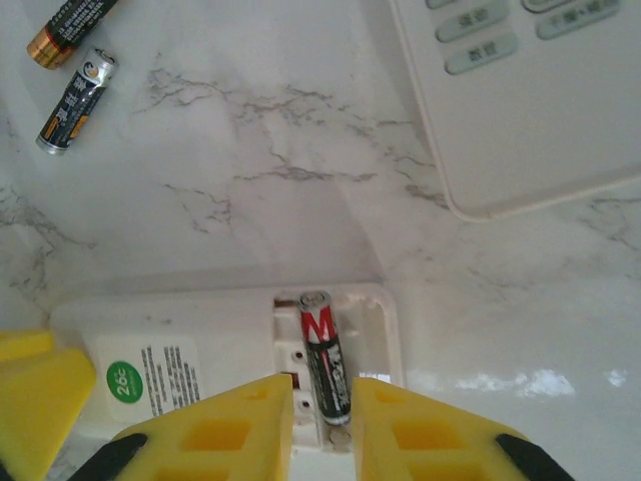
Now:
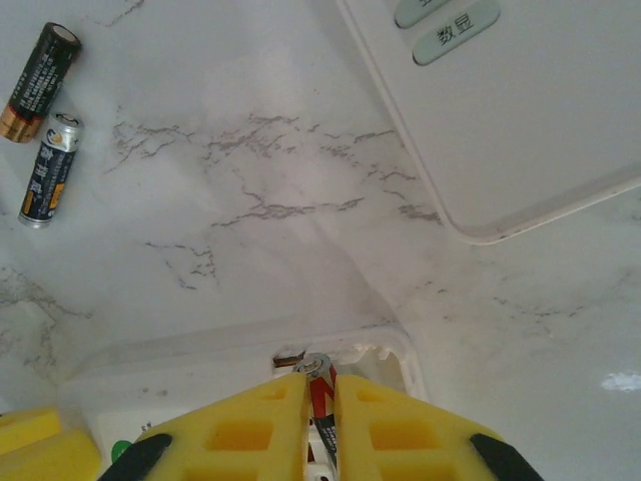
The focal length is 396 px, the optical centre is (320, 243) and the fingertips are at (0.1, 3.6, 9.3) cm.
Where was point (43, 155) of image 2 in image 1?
[75, 86]
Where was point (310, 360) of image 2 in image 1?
[312, 295]
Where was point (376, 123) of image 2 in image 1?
[398, 113]
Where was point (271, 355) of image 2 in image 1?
[273, 297]
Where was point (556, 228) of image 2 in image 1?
[524, 221]
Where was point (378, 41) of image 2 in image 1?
[420, 49]
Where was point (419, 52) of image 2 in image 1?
[451, 63]
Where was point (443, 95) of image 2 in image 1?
[463, 101]
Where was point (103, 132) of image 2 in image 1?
[138, 75]
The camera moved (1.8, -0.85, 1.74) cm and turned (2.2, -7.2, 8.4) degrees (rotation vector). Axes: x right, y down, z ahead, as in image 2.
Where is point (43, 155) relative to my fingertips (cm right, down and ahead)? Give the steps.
In image 1: (75, 86)
Lens distortion: small
With the camera's turn undone = (75, 86) rotated by (-2.2, 7.2, -8.4) degrees = (124, 144)
Shift in x = 124 - 43 = 81 px
Pixels from centre = 124 - 320 = -196 px
Depth = (focal length · move right - pixels from centre · move ahead) / shift = (396 · 1.8 - (-196) · 1.74) / 81 = (712.8 - (-341.04)) / 81 = 1053.84 / 81 = 13.0 cm
Right of the camera = (x - centre x) · depth / focal length = (43 - 320) · 13.0 / 396 = -9.1 cm
Down from the camera = (y - centre y) · depth / focal length = (155 - 243) · 13.0 / 396 = -2.9 cm
From the fingertips = (right, down, depth) - fingertips = (-9.1, -2.9, 13.0) - (0.1, 3.6, 9.3) = (-9.2, -6.5, 3.7) cm
Between the fingers? no
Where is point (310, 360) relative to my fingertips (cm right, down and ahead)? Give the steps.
In image 1: (312, 295)
Lens distortion: small
With the camera's turn undone = (312, 295) rotated by (-2.2, 7.2, -8.4) degrees = (371, 308)
Shift in x = 371 - 310 = 61 px
Pixels from centre = 371 - 320 = 51 px
Depth = (focal length · move right - pixels from centre · move ahead) / shift = (396 · 1.8 - 51 · 1.74) / 61 = (712.8 - 88.74) / 61 = 624.06 / 61 = 10.2 cm
Right of the camera = (x - centre x) · depth / focal length = (310 - 320) · 10.2 / 396 = -0.3 cm
Down from the camera = (y - centre y) · depth / focal length = (360 - 243) · 10.2 / 396 = 3.0 cm
From the fingertips = (right, down, depth) - fingertips = (-0.3, 3.0, 10.2) - (0.1, 3.6, 9.3) = (-0.4, -0.6, 0.9) cm
Between the fingers? maybe
